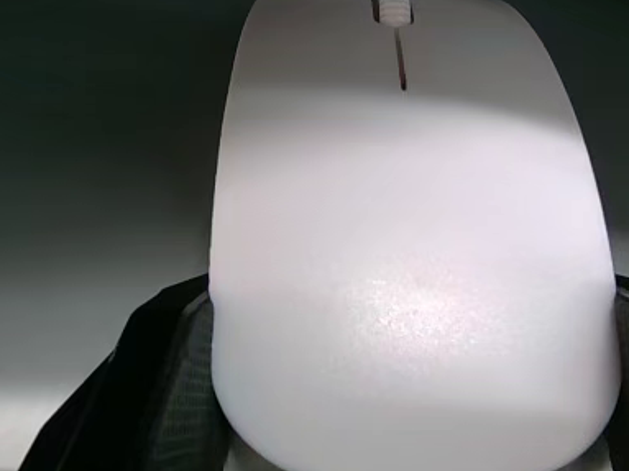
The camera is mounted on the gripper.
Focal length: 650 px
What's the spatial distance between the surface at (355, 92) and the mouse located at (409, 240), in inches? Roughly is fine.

1 inch

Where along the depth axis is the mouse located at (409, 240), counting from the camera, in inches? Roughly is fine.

3 inches

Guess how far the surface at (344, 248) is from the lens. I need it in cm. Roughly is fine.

8 centimeters

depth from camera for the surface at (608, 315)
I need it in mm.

82 millimeters

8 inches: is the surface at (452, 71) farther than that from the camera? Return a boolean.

false

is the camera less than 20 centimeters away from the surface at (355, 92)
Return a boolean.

true

